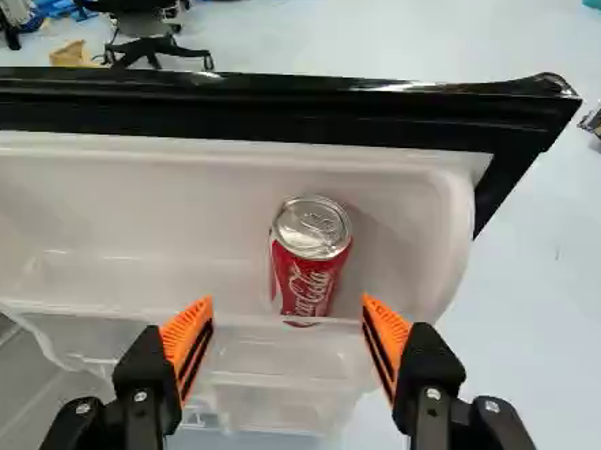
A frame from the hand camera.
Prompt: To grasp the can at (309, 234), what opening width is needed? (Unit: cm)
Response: 5.0cm.

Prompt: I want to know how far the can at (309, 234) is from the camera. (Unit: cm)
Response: 20.5cm.

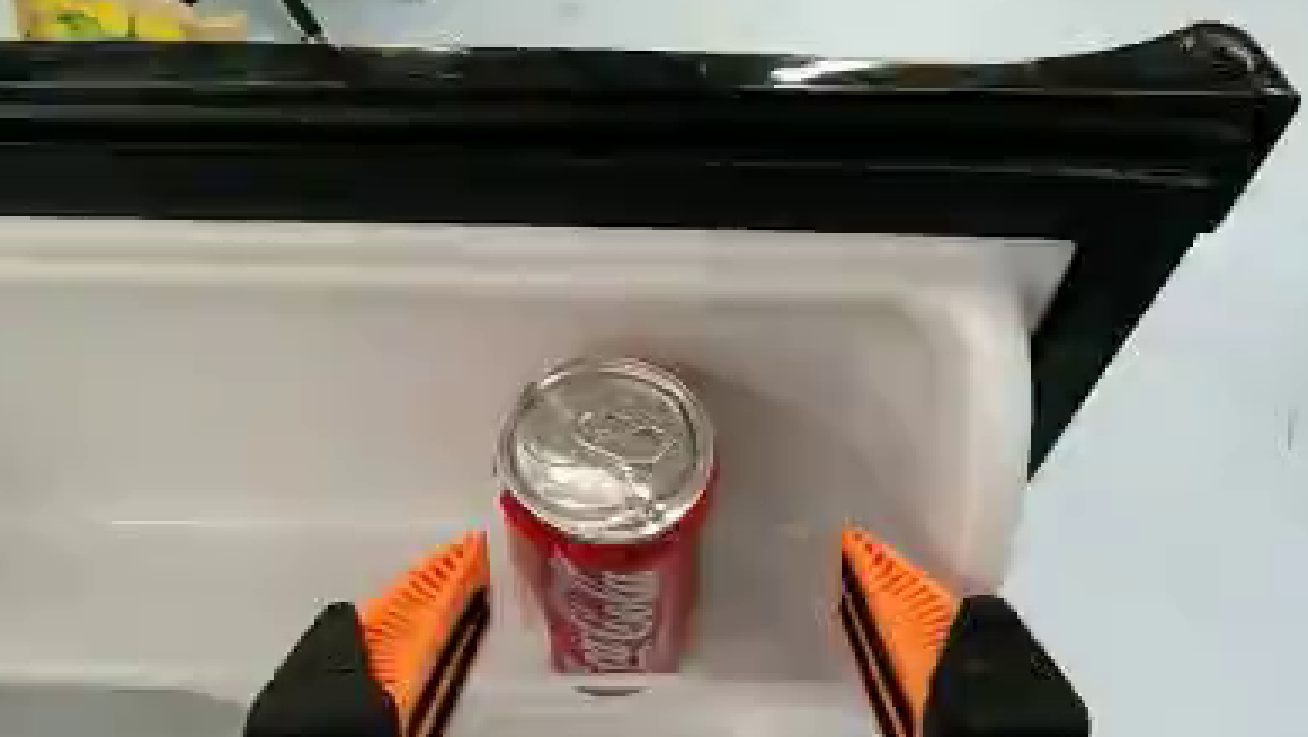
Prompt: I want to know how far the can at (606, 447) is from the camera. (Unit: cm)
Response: 19.3cm.

